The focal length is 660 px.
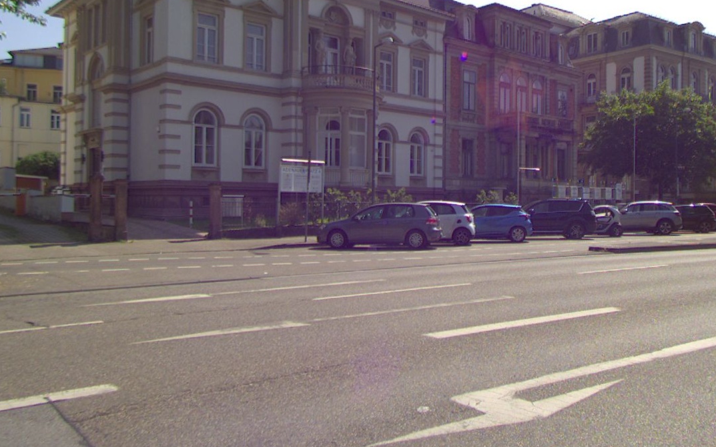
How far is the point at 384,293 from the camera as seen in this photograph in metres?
10.2

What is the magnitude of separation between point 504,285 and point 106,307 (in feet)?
19.6

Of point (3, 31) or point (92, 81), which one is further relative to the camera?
point (92, 81)

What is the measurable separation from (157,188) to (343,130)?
8.67 meters

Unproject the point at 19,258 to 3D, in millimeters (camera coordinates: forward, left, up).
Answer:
(17595, 8659, -840)

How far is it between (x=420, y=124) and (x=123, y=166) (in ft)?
53.0

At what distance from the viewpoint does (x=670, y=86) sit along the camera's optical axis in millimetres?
51369

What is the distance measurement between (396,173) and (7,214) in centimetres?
1887

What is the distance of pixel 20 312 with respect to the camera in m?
8.90

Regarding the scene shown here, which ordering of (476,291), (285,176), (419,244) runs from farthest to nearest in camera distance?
(285,176), (419,244), (476,291)

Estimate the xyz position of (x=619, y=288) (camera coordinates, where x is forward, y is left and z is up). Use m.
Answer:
(10.14, -4.06, -0.97)

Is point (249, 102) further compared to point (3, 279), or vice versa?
point (249, 102)

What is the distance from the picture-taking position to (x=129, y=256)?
18305 millimetres

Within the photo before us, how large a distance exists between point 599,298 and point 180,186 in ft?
73.7

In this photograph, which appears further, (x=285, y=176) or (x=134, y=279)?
(x=285, y=176)

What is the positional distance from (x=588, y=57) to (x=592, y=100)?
4.10 m

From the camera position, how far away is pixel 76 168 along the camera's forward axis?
115 feet

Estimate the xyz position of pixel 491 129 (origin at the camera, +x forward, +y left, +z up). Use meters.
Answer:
(41.51, -8.51, 5.76)

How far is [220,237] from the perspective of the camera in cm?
2356

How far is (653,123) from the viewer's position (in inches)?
1901

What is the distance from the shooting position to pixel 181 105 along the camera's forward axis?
2882 centimetres

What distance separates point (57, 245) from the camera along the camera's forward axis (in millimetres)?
19840

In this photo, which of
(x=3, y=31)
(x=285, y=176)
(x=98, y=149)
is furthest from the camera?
(x=98, y=149)
